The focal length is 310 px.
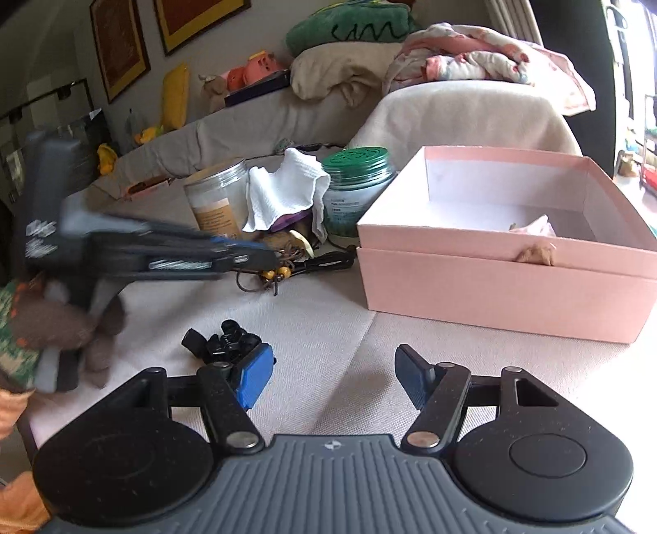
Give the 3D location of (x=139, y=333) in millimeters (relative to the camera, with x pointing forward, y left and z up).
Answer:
(257, 191, -55)

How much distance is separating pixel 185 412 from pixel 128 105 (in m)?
2.450

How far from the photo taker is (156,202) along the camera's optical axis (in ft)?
3.607

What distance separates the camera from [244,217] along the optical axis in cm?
30.4

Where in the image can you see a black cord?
[328,261]

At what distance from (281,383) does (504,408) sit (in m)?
0.145

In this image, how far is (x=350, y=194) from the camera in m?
0.259

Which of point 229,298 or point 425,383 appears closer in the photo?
point 425,383

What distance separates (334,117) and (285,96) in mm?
231

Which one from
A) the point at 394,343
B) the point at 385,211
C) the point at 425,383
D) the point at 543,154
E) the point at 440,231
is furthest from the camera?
the point at 543,154

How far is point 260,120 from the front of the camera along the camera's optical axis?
3.690 ft

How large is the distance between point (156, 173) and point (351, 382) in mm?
1881

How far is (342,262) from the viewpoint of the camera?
10.54 inches

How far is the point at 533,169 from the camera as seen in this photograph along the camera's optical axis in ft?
0.856

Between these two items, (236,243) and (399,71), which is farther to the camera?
(399,71)

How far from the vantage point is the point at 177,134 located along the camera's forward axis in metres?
1.368

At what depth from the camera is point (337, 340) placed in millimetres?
202

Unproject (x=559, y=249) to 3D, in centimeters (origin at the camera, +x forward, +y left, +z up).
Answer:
(12.8, -11.8, 1.5)
